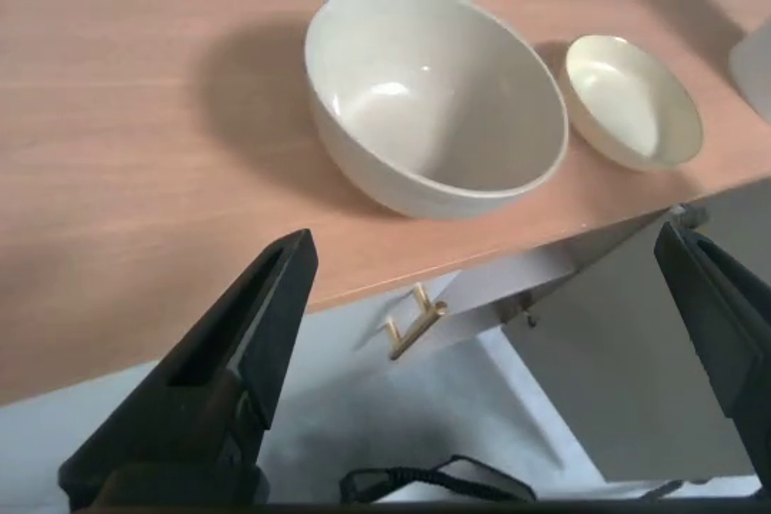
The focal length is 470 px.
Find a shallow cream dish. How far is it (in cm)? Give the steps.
Position in the image: (633, 102)
Edge pixels: (568, 46), (685, 162)
Size in pixels = sqrt((685 - 568)^2 + (162 - 46)^2) = 165 px
Actual size: about 13.9 cm
Distance = focal length * actual size / size in pixels = 470 * 13.9 / 165 = 39.6 cm
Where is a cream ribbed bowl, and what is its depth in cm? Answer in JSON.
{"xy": [427, 116], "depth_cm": 30.6}
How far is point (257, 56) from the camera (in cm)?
29.2
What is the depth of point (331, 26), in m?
0.237
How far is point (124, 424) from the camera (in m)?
0.068
